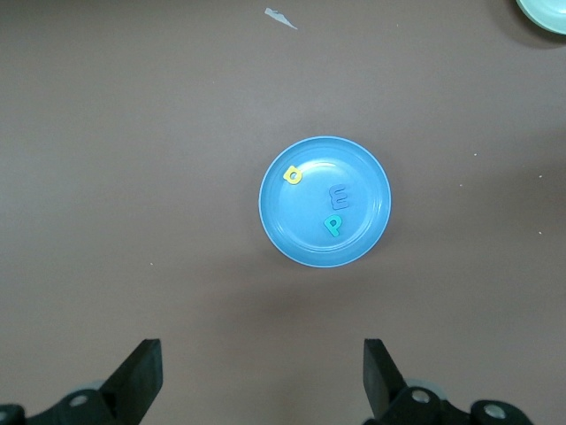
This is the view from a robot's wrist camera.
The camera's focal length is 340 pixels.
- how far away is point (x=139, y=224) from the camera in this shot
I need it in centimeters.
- ~54.7 cm
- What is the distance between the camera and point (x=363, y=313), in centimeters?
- ~55.7 cm
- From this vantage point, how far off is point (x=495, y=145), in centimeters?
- ~52.1 cm
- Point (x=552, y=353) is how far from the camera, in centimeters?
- ~55.9 cm
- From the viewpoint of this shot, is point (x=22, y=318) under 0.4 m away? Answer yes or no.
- No
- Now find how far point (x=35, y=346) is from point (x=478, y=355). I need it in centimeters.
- ~74.2 cm
